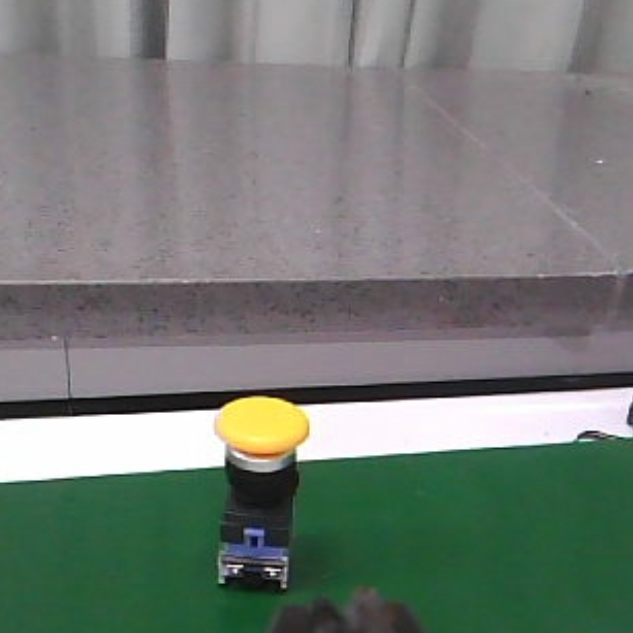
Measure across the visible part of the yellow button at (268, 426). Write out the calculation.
True span ≈ 3.7 cm
Edges: (215, 426), (308, 426)
Span in pixels = 308 − 215 = 93 px
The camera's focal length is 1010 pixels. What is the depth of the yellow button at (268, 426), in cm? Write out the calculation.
Distance = focal length × true span ÷ span in pixels = 1010 × 3.7 ÷ 93 = 40.2 cm
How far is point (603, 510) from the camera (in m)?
0.491
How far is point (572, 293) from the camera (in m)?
0.692
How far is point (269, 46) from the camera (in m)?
1.171
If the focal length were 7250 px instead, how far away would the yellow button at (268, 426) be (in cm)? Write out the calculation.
Distance = focal length × true span ÷ span in pixels = 7250 × 3.7 ÷ 93 = 288.4 cm
